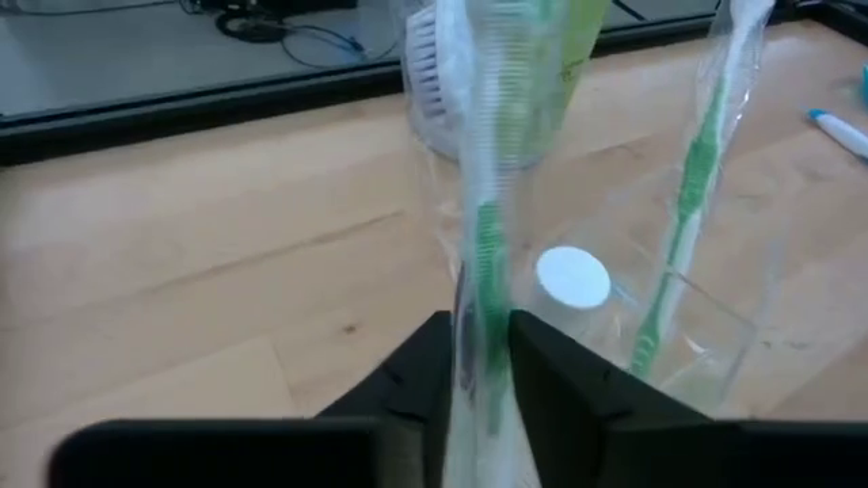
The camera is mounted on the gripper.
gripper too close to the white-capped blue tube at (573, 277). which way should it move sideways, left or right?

left

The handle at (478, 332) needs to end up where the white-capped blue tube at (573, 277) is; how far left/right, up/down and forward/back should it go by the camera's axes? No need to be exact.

3 cm right / 1 cm up / 2 cm forward

